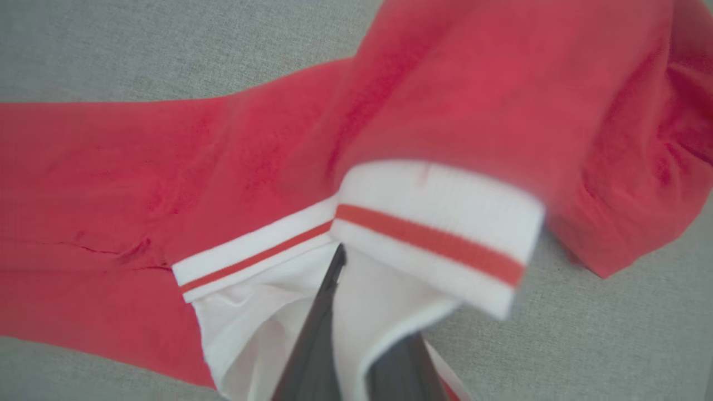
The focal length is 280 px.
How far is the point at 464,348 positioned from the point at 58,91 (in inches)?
11.23

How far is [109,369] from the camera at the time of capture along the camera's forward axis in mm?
148

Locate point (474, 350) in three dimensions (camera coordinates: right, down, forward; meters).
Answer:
(0.068, 0.084, 0.153)

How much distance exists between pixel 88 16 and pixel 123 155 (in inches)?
4.06

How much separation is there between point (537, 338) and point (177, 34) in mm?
285

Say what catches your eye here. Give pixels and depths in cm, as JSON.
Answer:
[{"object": "garment", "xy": [166, 156], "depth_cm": 15.8}]

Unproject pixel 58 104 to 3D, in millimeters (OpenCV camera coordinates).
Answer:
(-175, -57, 155)

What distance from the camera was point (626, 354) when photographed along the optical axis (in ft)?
0.519

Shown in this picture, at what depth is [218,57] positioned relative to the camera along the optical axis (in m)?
0.169

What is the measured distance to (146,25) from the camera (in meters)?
0.170

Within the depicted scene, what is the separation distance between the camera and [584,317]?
16.0 cm

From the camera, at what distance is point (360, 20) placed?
18.2 cm

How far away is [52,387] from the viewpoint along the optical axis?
0.488 feet

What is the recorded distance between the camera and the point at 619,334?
0.159 meters

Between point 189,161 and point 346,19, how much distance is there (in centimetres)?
13.4
